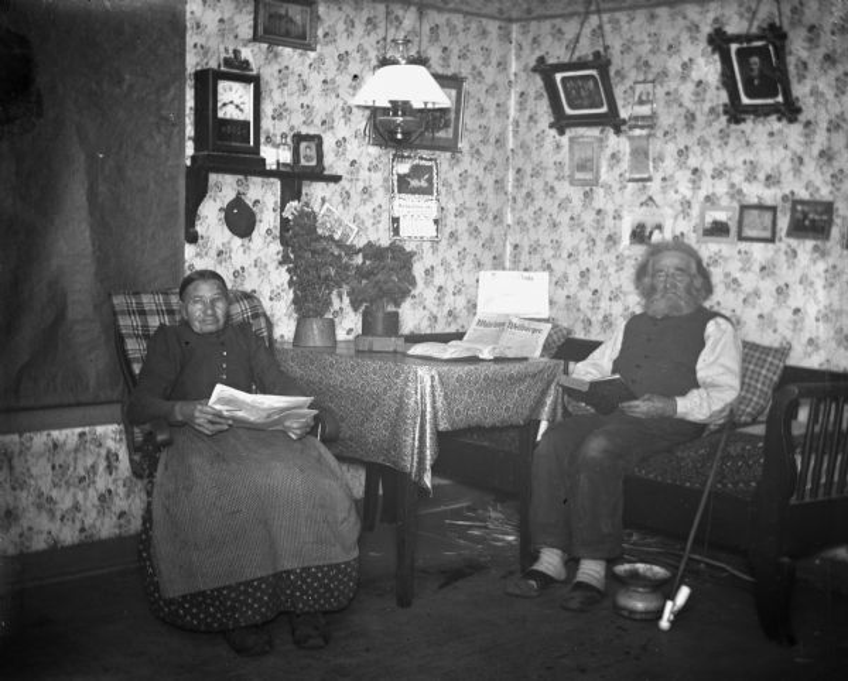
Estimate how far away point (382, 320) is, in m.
4.668
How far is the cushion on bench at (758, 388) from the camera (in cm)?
478.1
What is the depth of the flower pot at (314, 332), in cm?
473.4
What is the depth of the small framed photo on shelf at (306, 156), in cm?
515.6
